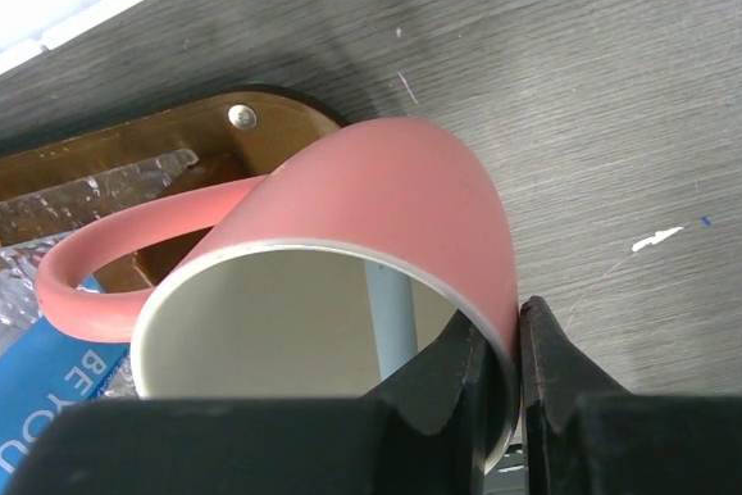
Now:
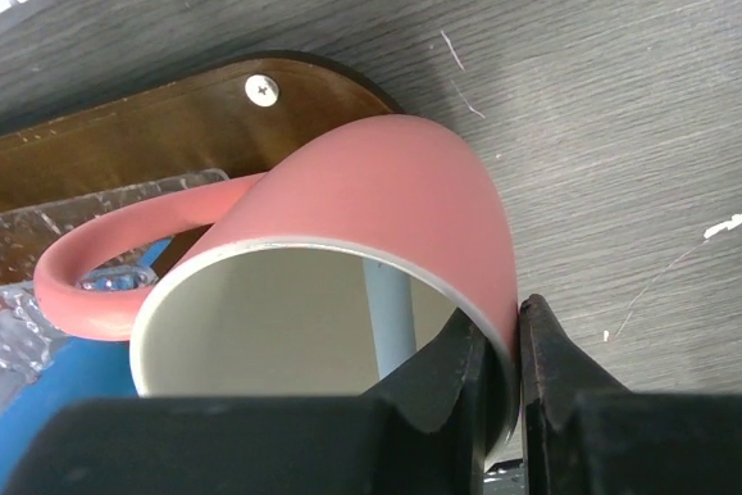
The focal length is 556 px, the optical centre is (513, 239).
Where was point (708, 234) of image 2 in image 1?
[635, 247]
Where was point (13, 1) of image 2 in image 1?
[44, 48]
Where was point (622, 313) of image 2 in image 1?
[564, 317]
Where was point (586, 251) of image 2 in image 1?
[529, 261]
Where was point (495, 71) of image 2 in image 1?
[444, 106]
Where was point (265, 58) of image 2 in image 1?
[248, 91]
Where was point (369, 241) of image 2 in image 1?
moved
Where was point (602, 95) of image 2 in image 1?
[537, 127]
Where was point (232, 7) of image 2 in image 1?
[223, 49]
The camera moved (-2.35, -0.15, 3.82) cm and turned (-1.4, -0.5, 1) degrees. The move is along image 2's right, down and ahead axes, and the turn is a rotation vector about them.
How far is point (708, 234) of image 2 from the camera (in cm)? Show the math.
Match in image 1: (635, 247)
Lens distortion: small
Without the rotation = (635, 247) rotated by (1.4, 0.5, -1) degrees = (640, 231)
Disparity in x = 640 - 708 = -68 px
Pixels from centre = 640 - 513 = 127 px
Depth = (focal length * move right - pixels from centre * move ahead) / disparity = (556 * (-2.35) - 127 * 3.82) / (-68) = (-1306.6 - 485.14) / (-68) = -1791.74 / (-68) = 26.3 cm
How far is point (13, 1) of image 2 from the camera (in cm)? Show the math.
Match in image 1: (44, 48)
Lens distortion: small
Without the rotation = (44, 48) rotated by (1.4, 0.5, -1) degrees = (45, 42)
Disparity in y = 42 - 1 = 41 px
Pixels from centre = 42 - 239 = -197 px
Depth = (focal length * move down - pixels from centre * move ahead) / disparity = (556 * (-0.15) - (-197) * 3.82) / 41 = (-83.4 - (-752.54)) / 41 = 669.14 / 41 = 16.3 cm
